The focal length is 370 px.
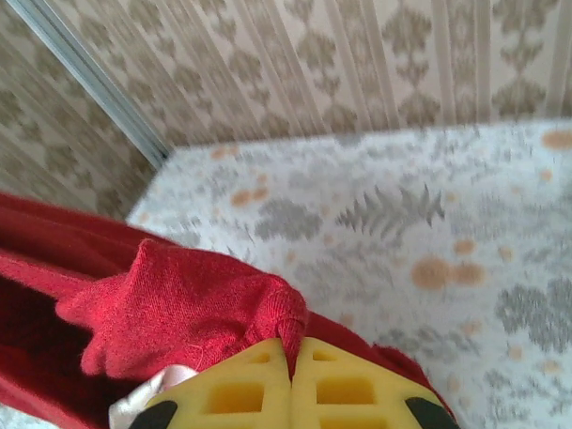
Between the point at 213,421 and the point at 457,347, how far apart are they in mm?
396

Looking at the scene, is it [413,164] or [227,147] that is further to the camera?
[227,147]

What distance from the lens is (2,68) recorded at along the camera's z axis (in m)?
0.653

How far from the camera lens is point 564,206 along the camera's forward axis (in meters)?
0.436

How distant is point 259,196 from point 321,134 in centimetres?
18.4

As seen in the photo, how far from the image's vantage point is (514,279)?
407 mm

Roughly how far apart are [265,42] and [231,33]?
6.0 cm

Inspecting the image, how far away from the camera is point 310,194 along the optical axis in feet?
2.027

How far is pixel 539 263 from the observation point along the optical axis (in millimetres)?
406

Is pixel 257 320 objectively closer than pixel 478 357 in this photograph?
Yes

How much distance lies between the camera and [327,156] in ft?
2.171

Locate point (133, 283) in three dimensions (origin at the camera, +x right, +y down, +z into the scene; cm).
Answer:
(-3.8, 1.7, 9.2)

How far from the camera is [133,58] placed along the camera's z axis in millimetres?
731

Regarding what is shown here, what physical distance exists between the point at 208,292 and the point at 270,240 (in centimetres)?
49.3

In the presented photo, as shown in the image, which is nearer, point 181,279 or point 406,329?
point 181,279

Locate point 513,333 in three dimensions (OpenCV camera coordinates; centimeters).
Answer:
(23.4, 12.3, 37.4)

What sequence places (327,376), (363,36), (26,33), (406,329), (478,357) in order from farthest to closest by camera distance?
(26,33) > (363,36) > (406,329) > (478,357) > (327,376)

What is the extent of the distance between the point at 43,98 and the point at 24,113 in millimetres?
49

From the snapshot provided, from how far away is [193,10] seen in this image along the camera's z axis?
23.71 inches

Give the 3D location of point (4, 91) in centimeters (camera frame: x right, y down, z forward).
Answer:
(-51.0, -22.3, 65.7)

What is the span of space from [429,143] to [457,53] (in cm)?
13.4

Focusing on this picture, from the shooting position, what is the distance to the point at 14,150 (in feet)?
2.205

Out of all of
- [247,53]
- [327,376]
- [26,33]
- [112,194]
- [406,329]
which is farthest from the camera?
[112,194]
